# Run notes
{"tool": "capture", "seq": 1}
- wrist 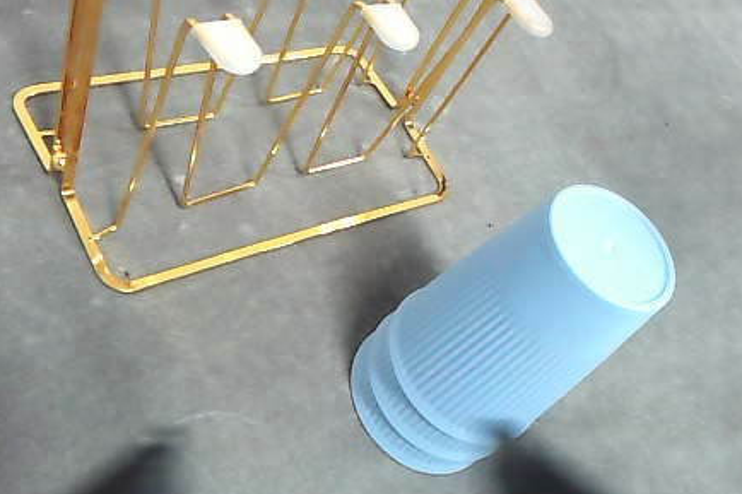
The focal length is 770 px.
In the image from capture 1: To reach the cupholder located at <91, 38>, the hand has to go left.
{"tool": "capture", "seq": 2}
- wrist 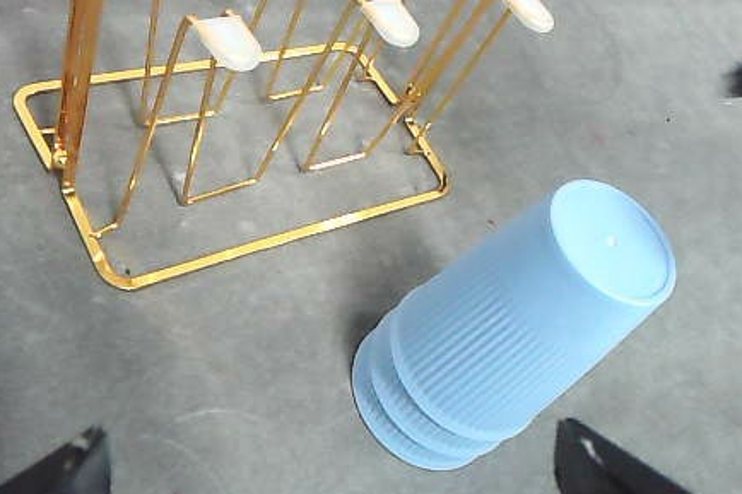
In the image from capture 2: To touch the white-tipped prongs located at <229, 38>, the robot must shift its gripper 1.5 in to the left, 1.9 in up and 7.0 in forward.
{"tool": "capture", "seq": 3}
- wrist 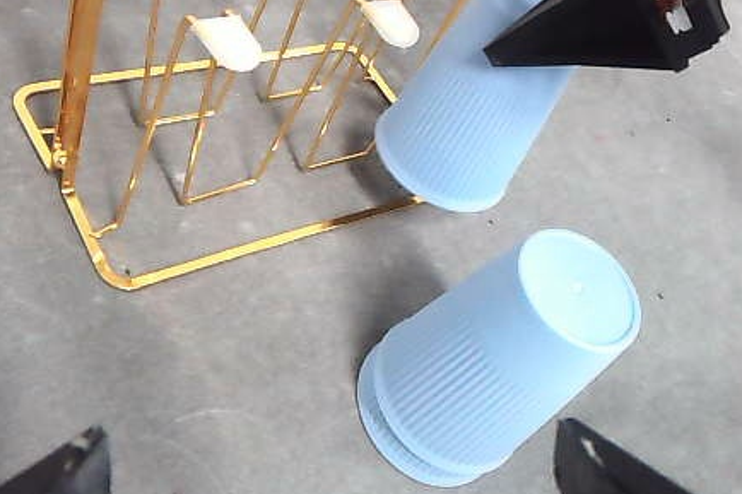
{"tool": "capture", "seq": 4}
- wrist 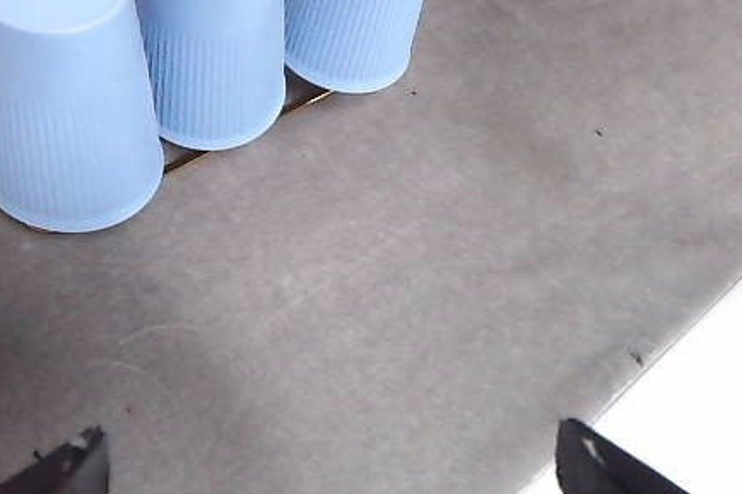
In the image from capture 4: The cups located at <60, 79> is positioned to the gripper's left.
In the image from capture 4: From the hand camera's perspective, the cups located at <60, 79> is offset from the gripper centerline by 1.3 in up.
